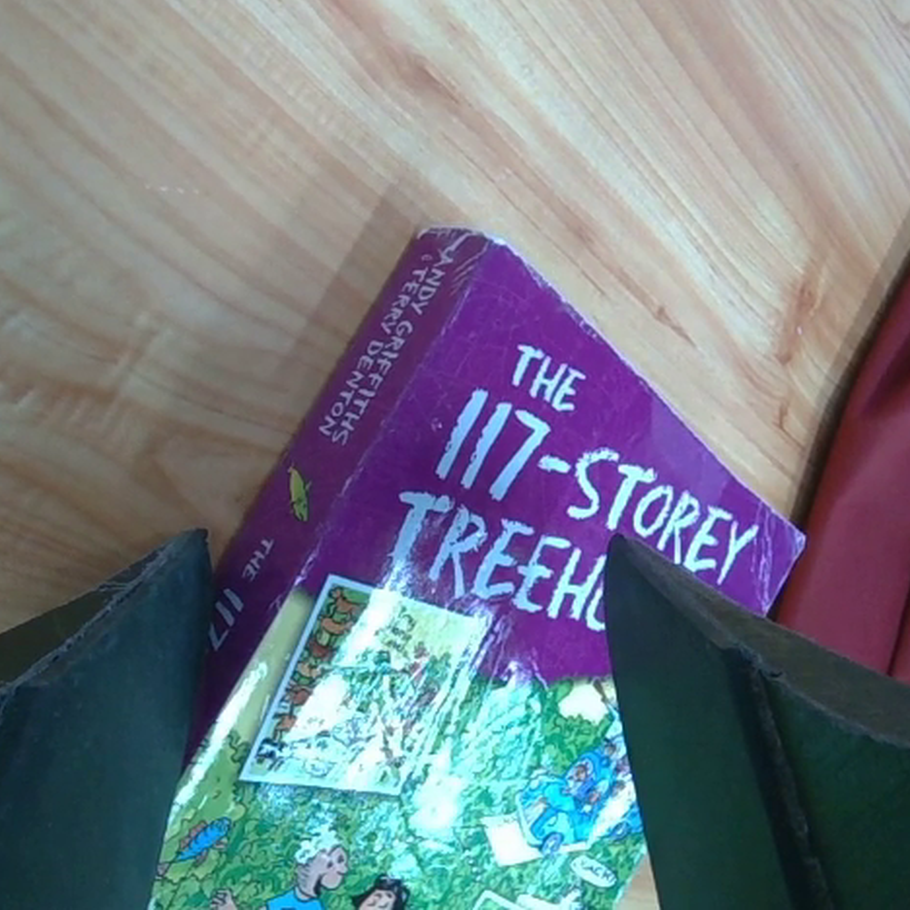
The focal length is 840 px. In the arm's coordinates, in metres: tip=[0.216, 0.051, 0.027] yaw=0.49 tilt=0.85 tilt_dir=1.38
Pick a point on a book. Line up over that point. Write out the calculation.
Book: at (407, 778)
Where the gripper would land: (404, 548)
Offset right in the image ≈ 0.002 m
Offset up in the image ≈ -0.049 m
Image right, in the arm's axes = (cos(yaw), sin(yaw)) = (cos(0.49), sin(0.49)) = (0.882, 0.471)
Image up, in the arm's axes = (-sin(yaw), cos(yaw)) = (-0.471, 0.882)
Move = offset right · image right + offset up · image up = 0.002 · (0.882, 0.471) + (-0.049) · (-0.471, 0.882) = (0.025, -0.042) m
Target = tip + move = (0.216, 0.051) + (0.025, -0.042) = (0.241, 0.009) m
Length of the move = √(0.025² + (-0.042)²) = 0.049 m
Lined up before moving (within 0.02 m)? 0.049 ≥ 0.02, so no
